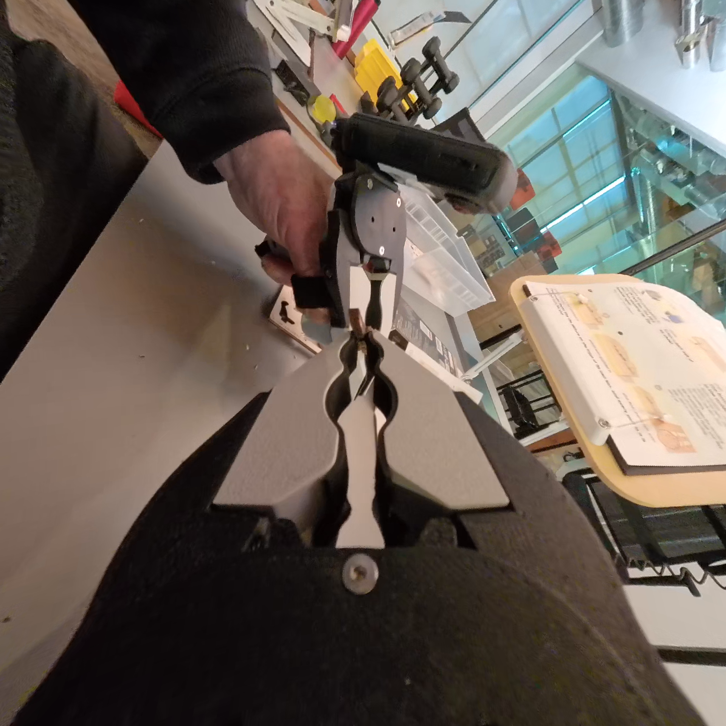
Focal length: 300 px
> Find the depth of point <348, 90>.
Estimated at 41.6 inches.
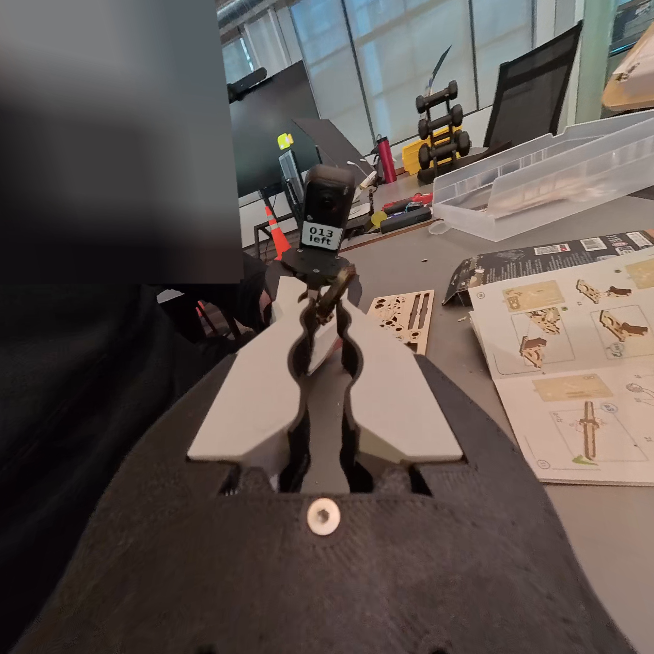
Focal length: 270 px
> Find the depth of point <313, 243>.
Estimated at 11.5 inches.
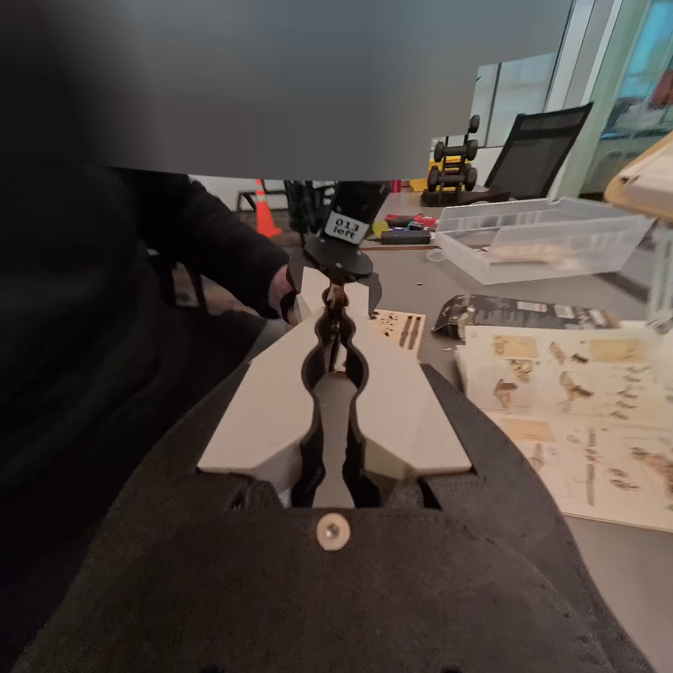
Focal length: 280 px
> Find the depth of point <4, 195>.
Estimated at 6.1 inches.
